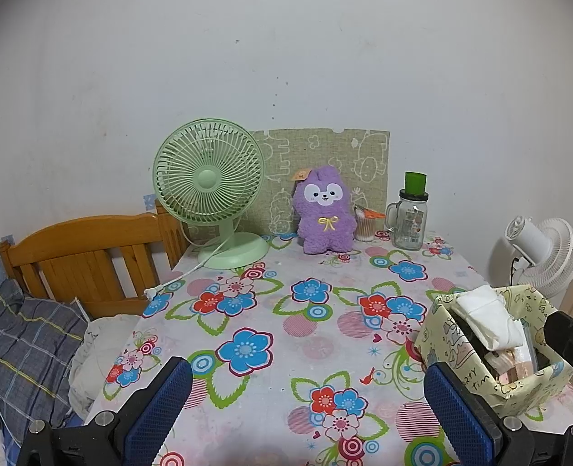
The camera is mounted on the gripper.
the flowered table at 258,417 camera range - 26.7 cm
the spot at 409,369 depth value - 31.1 cm
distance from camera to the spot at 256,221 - 77.1 cm
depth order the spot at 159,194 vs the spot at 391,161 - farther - the spot at 391,161
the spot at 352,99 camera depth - 65.0 cm
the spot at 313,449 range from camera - 22.3 cm
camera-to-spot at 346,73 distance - 62.5 cm
